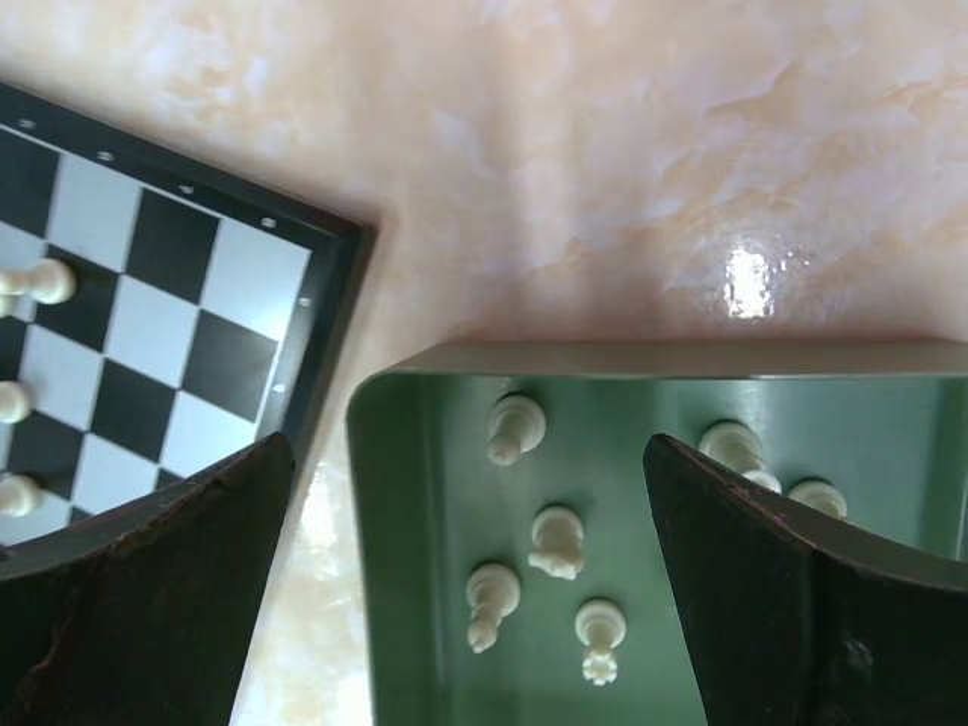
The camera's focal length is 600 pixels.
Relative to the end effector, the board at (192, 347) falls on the left.
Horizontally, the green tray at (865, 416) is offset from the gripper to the right.
